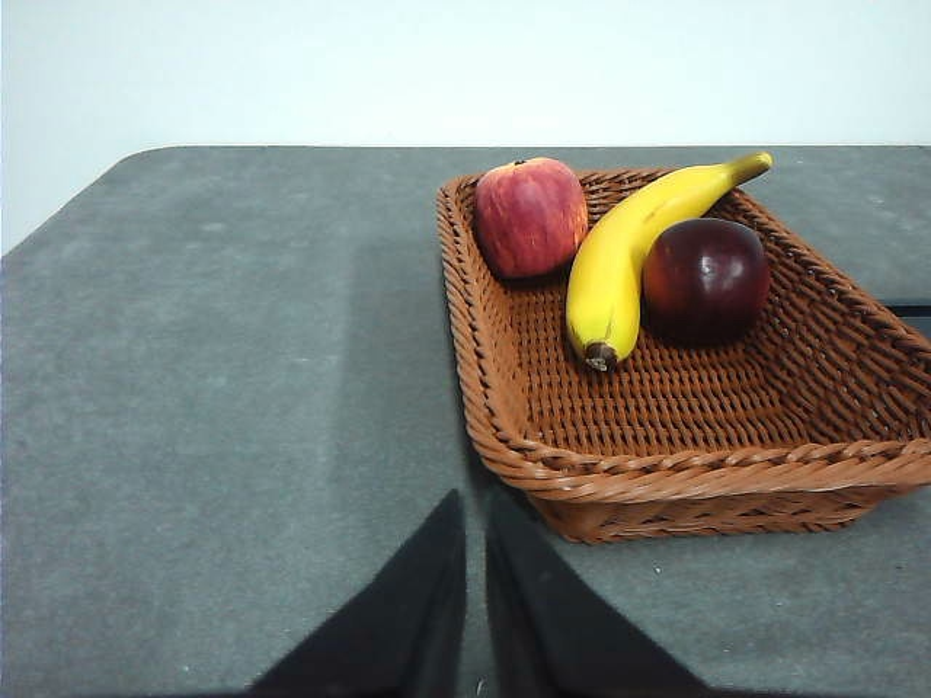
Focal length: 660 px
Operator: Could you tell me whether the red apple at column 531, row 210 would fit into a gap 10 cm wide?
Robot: Yes.
